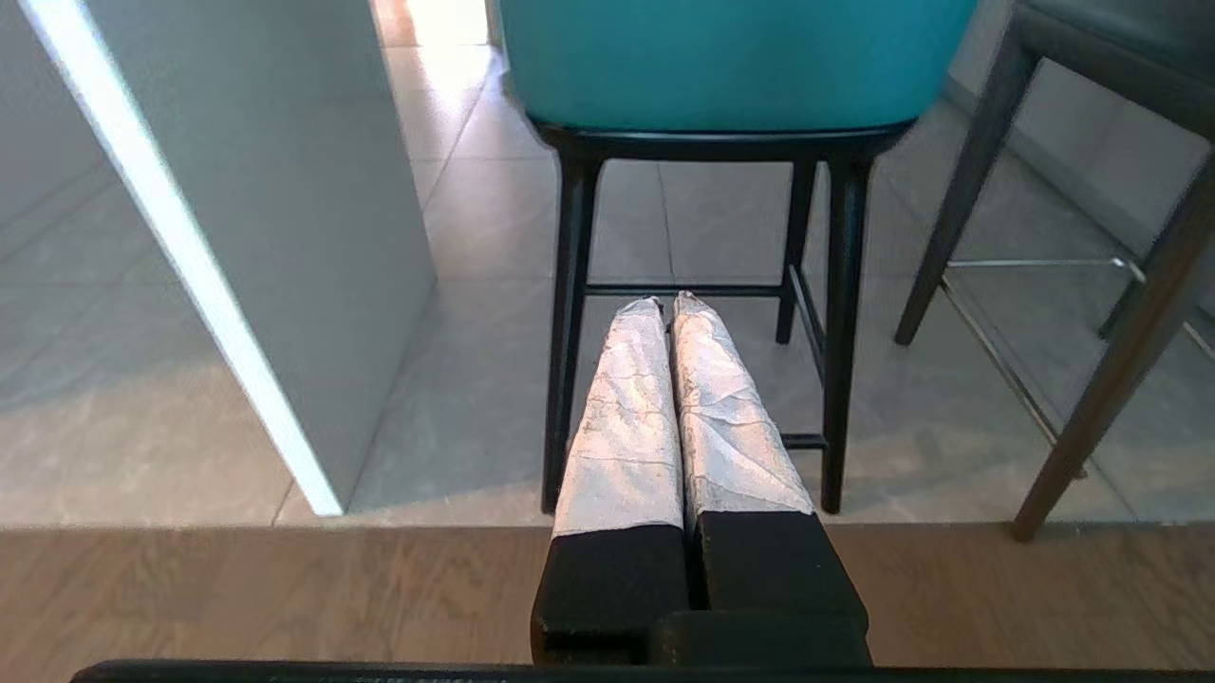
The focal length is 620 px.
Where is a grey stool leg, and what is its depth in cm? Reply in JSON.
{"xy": [1014, 64], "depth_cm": 83.8}
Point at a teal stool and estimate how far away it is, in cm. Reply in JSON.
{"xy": [794, 82], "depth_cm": 48.7}
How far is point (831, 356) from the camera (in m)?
0.745
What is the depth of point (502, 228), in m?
1.539
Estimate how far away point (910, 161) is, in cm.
178.2
